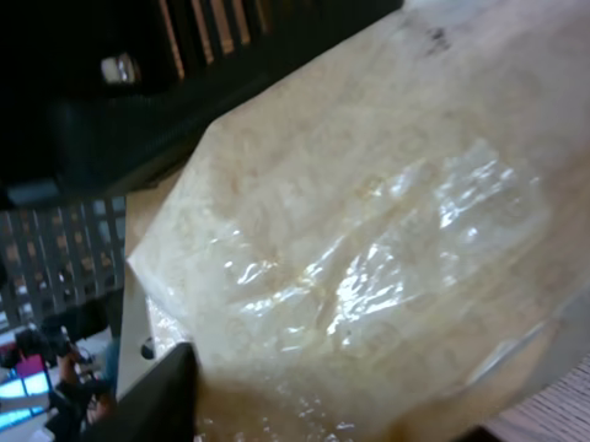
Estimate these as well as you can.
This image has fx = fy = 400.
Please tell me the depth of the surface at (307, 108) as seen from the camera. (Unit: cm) 7.2 cm, roughly.
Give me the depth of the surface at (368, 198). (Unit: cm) Close to 6.4 cm.
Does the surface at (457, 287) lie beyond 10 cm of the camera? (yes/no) No.
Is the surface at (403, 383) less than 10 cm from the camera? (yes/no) Yes.
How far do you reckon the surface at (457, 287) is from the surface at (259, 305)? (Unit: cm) It comes to 3.4 cm.
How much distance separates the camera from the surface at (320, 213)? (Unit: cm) Somewhere near 6.8 cm.
